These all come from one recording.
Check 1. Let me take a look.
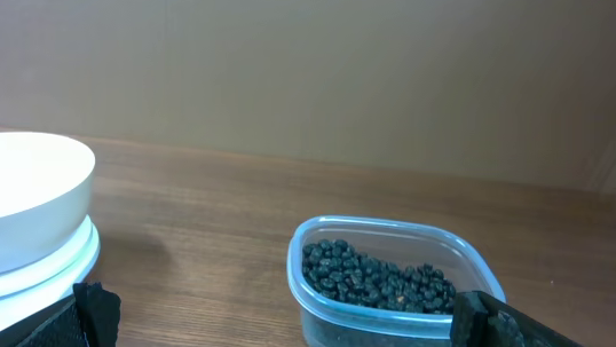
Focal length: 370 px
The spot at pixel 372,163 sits 63.8 centimeters from the camera.
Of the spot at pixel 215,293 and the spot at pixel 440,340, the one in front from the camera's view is the spot at pixel 440,340.
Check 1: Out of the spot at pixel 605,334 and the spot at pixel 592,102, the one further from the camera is the spot at pixel 592,102.
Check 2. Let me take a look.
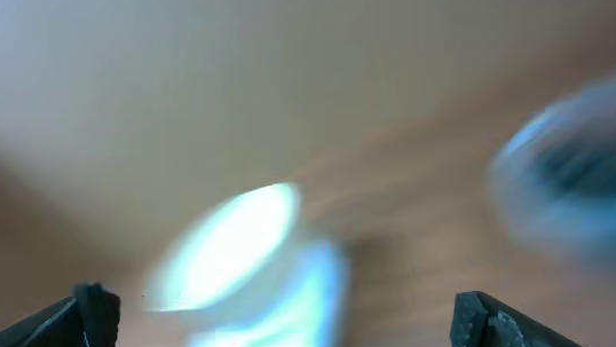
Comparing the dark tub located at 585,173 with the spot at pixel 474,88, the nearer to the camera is the dark tub located at 585,173.
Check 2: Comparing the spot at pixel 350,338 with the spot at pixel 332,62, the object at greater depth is the spot at pixel 332,62.
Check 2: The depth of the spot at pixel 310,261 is 34.7 centimeters.
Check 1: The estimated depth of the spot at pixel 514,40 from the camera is 54.8 centimeters.
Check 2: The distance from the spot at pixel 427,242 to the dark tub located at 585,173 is 15.0 centimeters.
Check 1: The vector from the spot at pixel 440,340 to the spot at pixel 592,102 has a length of 52.6 centimeters.
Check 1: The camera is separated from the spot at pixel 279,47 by 55.0 centimeters.
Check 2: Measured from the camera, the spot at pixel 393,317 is 31.7 centimeters away.
